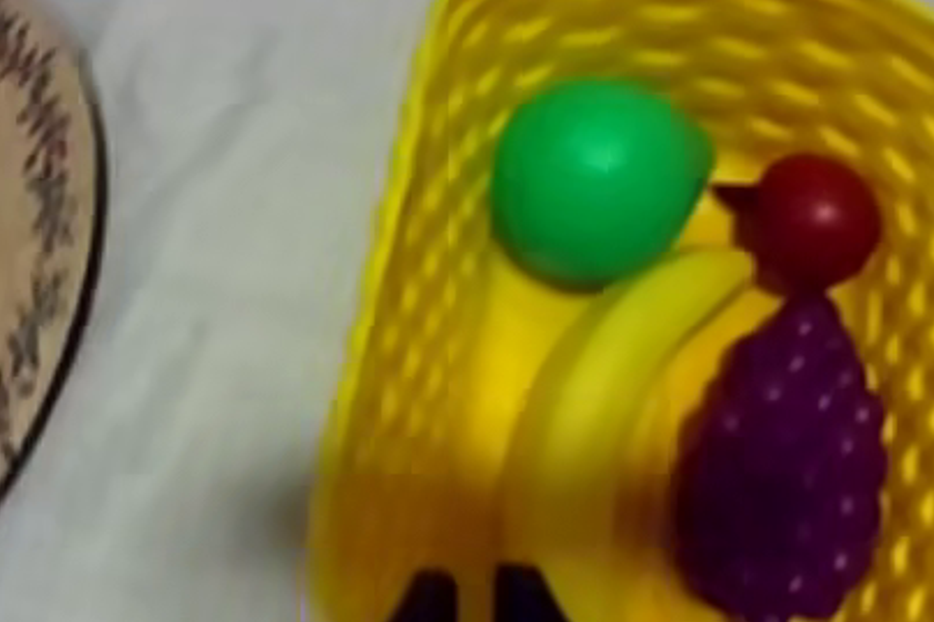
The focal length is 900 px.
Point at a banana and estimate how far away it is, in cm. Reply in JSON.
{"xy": [602, 408], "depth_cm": 27.1}
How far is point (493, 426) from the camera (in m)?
0.28
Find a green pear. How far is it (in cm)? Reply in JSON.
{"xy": [592, 183], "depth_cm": 23.6}
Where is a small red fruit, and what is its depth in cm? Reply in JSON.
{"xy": [810, 218], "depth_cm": 26.2}
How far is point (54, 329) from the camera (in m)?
0.28
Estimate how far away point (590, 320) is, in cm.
28.4
